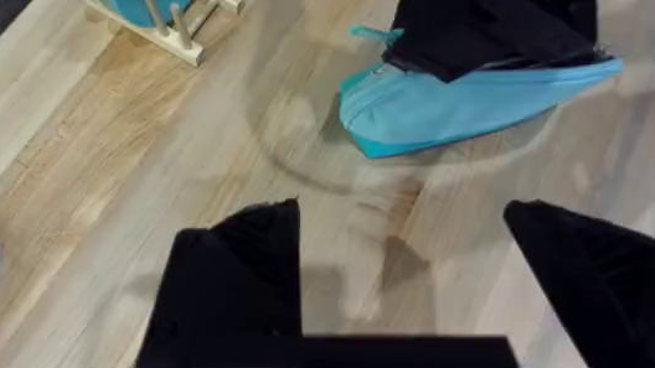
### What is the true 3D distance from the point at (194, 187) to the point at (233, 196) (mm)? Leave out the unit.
35

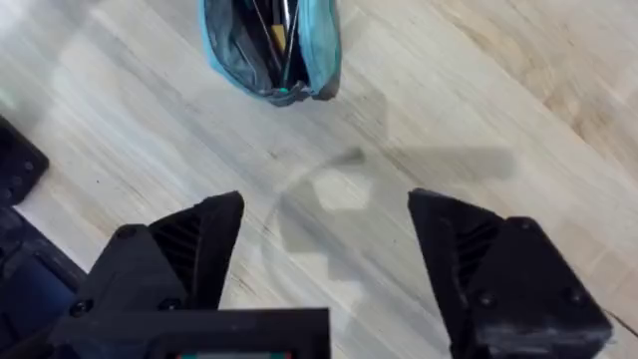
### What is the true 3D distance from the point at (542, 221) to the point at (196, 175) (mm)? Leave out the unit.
350

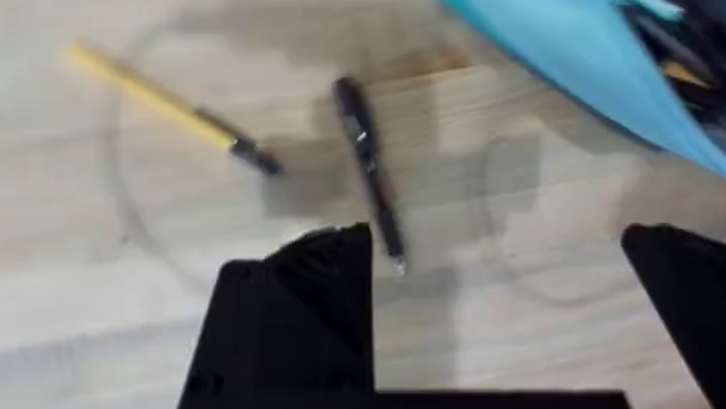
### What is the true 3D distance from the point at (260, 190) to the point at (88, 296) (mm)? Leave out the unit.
138

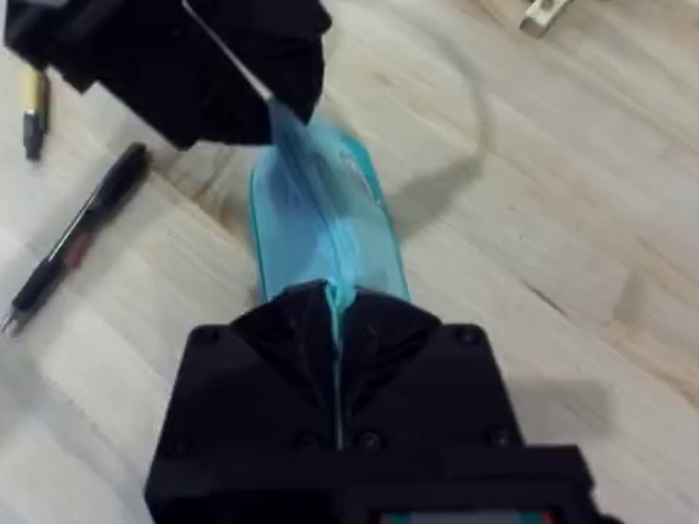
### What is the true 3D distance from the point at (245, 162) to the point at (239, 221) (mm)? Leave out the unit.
42

